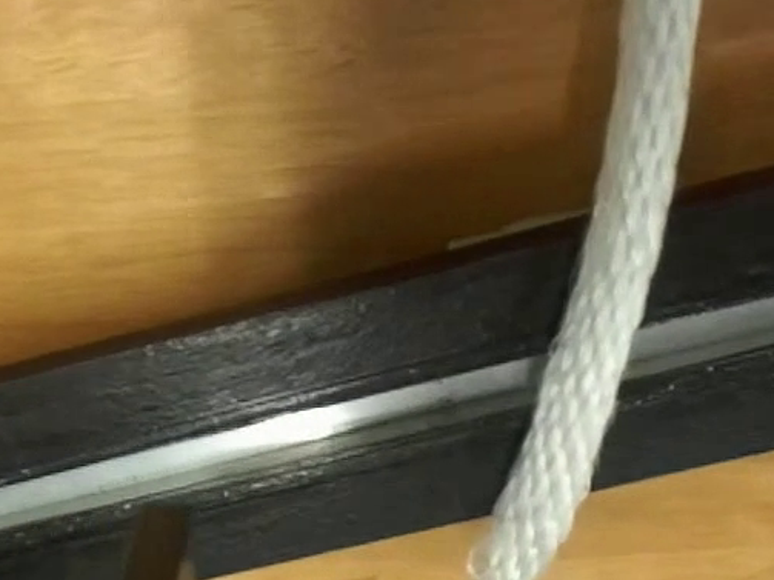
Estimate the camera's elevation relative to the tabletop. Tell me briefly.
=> The camera is 31.3 cm above the tabletop.
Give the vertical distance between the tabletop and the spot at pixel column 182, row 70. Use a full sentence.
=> Measured up from the tabletop, the spot at pixel column 182, row 70 is at 0.0 cm.
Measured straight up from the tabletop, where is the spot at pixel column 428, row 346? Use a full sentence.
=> The spot at pixel column 428, row 346 is 5.6 cm above the tabletop.
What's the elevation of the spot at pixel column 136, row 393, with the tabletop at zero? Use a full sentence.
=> The spot at pixel column 136, row 393 is 5.7 cm above the tabletop.
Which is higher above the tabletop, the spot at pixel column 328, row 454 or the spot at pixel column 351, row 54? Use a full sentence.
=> Of the spot at pixel column 328, row 454 and the spot at pixel column 351, row 54, the spot at pixel column 328, row 454 is higher.
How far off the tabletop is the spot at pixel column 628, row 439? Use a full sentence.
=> Measured up from the tabletop, the spot at pixel column 628, row 439 is at 5.4 cm.
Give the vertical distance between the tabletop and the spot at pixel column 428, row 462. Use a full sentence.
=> Relative to the tabletop, the height of the spot at pixel column 428, row 462 is 5.5 cm.
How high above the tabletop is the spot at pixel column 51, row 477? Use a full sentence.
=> The spot at pixel column 51, row 477 is 5.7 cm above the tabletop.
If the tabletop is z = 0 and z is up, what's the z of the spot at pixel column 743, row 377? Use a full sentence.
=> Relative to the tabletop, the height of the spot at pixel column 743, row 377 is 5.3 cm.
